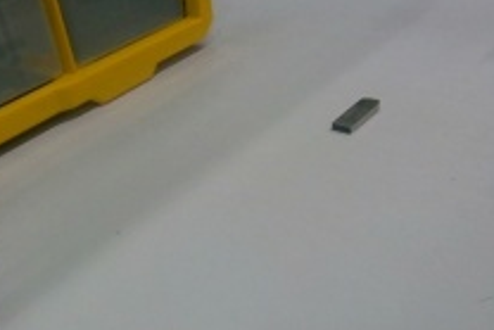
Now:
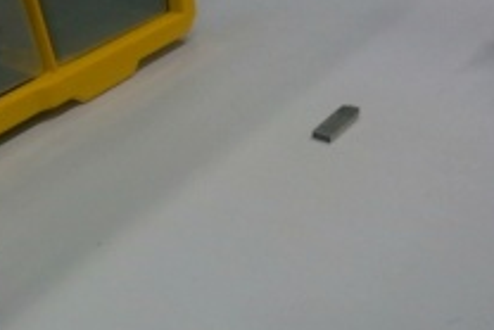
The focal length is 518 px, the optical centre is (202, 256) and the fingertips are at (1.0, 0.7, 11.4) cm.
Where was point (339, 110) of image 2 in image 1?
[358, 103]
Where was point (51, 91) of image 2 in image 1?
[70, 91]
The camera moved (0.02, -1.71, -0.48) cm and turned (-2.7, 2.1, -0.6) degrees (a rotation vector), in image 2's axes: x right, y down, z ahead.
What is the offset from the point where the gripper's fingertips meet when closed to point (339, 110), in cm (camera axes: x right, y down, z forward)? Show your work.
In image 1: (358, 103)
Lens distortion: small
Without the rotation = (358, 103) rotated by (2.7, -2.1, 0.6) degrees = (341, 79)
Shift in y = 79 - 110 = -31 px
Pixels from centre = 79 - 256 = -177 px
Depth = (focal length * move down - pixels from centre * move ahead) / shift = (518 * (-1.71) - (-177) * (-0.48)) / (-31) = (-885.78 - 84.96) / (-31) = -970.74 / (-31) = 31.3 cm
Right of the camera = (x - centre x) * depth / focal length = (339 - 202) * 31.3 / 518 = 8.3 cm
Down from the camera = (y - centre y) * depth / focal length = (110 - 256) * 31.3 / 518 = -8.8 cm
From the fingertips = (right, down, depth) - fingertips = (8.3, -8.8, 31.3) - (1.0, 0.7, 11.4) = (7.3, -9.5, 19.9) cm
Would closing now pinch that exact spot? no
